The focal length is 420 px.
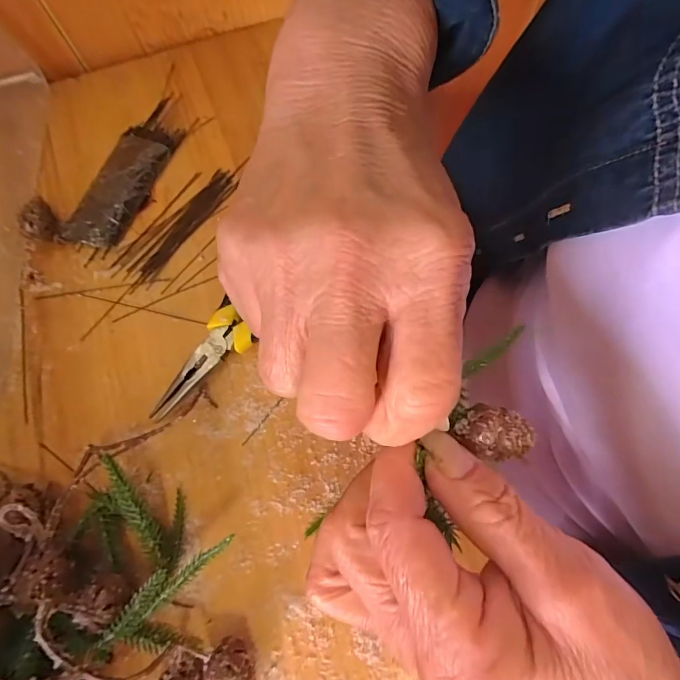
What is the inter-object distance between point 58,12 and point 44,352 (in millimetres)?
274

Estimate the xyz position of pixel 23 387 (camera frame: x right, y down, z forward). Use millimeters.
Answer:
(-217, 32, 290)

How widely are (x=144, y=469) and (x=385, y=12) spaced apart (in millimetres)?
270

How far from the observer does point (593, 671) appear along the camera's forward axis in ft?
0.37

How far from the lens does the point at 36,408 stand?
0.938 ft

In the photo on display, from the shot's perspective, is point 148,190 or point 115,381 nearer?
point 115,381

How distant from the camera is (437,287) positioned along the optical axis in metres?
0.11

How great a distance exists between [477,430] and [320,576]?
0.08 metres

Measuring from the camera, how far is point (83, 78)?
1.238 feet

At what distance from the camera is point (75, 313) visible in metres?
0.30

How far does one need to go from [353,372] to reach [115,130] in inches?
14.00

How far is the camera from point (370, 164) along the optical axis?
0.12 metres

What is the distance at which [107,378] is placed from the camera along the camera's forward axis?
0.950ft

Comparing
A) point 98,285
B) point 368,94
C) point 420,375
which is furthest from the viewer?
point 98,285

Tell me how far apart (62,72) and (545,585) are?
0.50 m

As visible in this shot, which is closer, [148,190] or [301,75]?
[301,75]

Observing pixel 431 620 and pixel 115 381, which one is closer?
pixel 431 620

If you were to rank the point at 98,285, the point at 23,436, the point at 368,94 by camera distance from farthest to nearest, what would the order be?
1. the point at 98,285
2. the point at 23,436
3. the point at 368,94

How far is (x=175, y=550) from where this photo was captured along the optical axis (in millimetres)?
250

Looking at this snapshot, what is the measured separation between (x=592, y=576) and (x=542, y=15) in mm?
253

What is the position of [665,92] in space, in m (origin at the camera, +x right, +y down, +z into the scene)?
(0.123, -0.094, 0.160)

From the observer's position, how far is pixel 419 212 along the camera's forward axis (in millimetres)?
113

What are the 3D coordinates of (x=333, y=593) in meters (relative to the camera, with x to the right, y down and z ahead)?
(-0.002, 0.094, 0.157)
